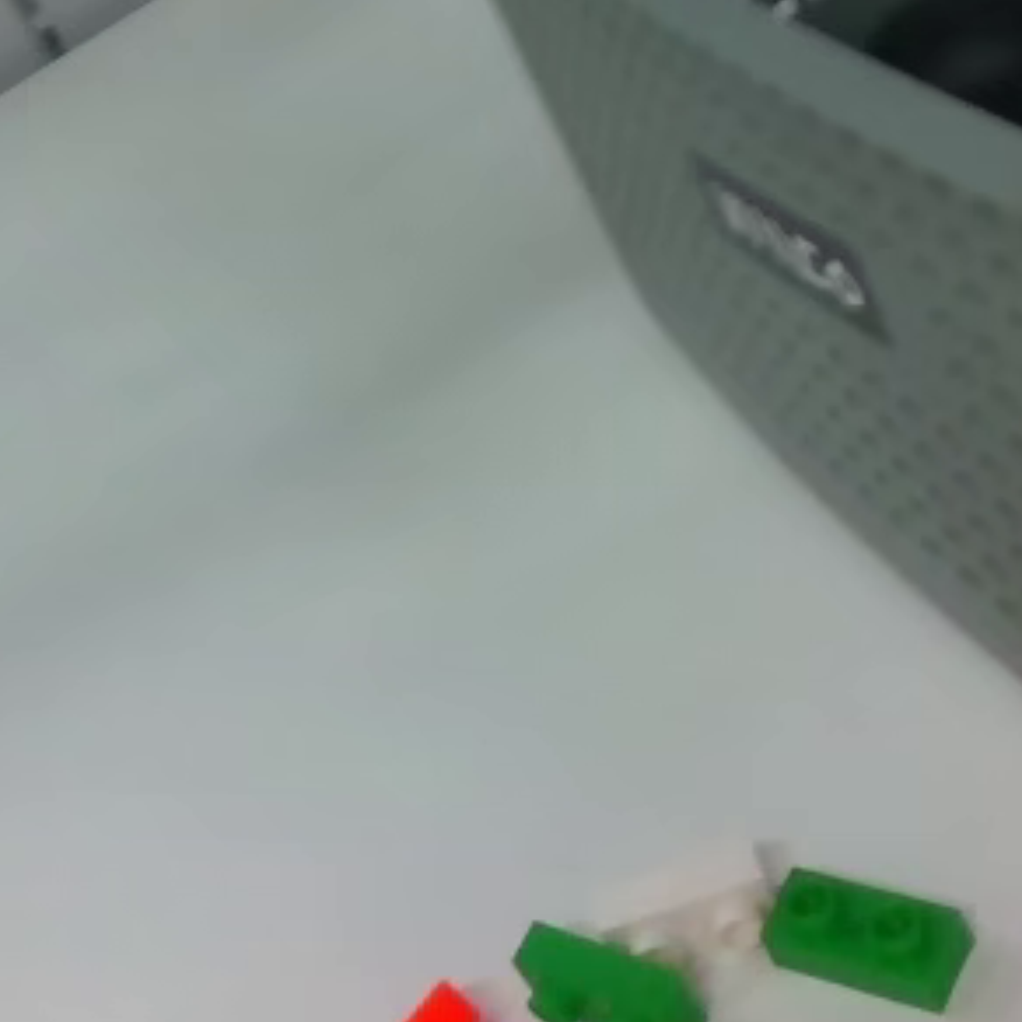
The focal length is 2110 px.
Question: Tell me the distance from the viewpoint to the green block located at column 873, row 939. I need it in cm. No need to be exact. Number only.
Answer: 36

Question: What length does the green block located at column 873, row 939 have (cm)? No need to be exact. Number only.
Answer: 3

